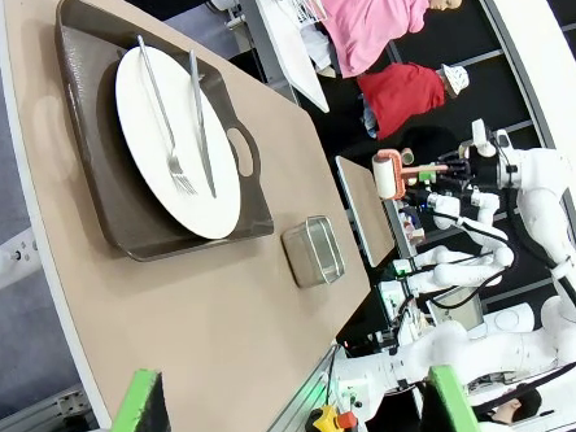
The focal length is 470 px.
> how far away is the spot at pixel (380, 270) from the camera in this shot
Maybe 248.5 cm.
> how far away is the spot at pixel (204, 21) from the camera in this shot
Maybe 287.3 cm.
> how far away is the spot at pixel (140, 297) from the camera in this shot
Maybe 42.1 cm.
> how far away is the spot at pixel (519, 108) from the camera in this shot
Maybe 446.2 cm.
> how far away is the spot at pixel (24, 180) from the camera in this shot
Maybe 34.3 cm.
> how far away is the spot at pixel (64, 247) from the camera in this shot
Maybe 35.3 cm.
